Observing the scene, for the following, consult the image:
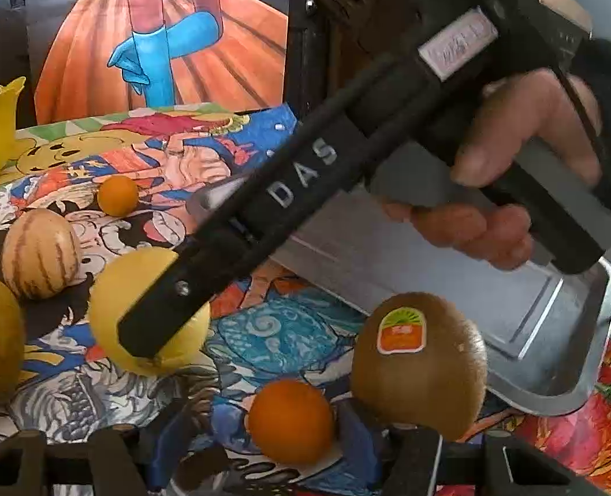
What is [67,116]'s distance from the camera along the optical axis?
0.74 meters

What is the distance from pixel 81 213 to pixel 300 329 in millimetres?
223

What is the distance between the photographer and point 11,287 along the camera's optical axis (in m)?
0.20

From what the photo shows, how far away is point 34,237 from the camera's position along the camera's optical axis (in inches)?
8.07

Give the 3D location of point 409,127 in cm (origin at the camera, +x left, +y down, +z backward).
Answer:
(-2.8, -3.3, -11.1)

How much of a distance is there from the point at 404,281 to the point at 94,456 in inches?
8.63

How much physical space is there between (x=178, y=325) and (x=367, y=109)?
9.3 centimetres

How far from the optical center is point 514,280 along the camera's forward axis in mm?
279

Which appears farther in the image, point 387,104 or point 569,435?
point 569,435

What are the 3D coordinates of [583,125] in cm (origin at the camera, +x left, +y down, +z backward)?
(-10.6, -5.0, -13.4)

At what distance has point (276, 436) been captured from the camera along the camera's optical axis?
132mm

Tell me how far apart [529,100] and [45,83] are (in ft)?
2.75

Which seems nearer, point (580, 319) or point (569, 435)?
point (569, 435)

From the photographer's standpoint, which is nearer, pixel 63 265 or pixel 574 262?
pixel 574 262

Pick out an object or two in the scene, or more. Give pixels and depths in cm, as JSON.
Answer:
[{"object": "sticker", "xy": [402, 332], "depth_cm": 14.5}]

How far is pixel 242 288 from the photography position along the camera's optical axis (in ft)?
0.81

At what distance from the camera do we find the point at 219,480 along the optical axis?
0.443ft

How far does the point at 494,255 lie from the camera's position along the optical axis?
0.17 m
